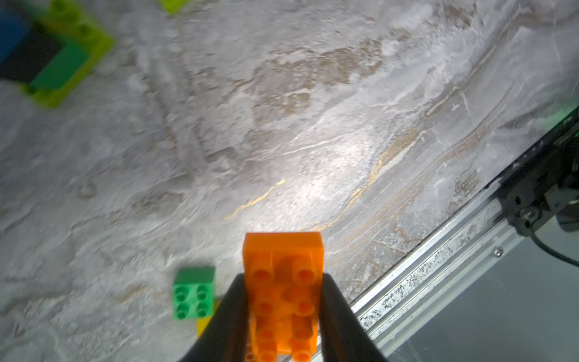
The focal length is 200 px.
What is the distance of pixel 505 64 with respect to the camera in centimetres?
19.3

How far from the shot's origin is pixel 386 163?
0.194m

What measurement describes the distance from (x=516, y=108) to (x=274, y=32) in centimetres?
25.3

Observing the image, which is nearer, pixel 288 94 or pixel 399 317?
pixel 288 94

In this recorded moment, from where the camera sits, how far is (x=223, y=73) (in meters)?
0.154

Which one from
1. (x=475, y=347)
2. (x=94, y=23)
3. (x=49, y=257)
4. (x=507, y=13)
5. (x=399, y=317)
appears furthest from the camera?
(x=475, y=347)

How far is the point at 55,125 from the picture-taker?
14.3 centimetres

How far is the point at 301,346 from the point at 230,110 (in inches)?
5.78

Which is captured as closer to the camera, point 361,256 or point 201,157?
point 201,157

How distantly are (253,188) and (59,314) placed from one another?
19.3 centimetres

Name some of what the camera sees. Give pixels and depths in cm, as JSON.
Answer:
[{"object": "long orange plastic brick", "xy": [283, 250], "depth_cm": 7.9}]

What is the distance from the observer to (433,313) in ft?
0.810

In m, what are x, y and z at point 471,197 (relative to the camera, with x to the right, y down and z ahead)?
(0.204, 0.027, 0.221)

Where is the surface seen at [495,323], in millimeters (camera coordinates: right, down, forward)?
(271, 184, 260)

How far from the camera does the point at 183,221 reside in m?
0.173

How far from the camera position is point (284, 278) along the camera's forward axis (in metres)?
0.082

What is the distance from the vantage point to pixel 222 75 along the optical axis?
0.154m

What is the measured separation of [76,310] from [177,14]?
24.1 centimetres
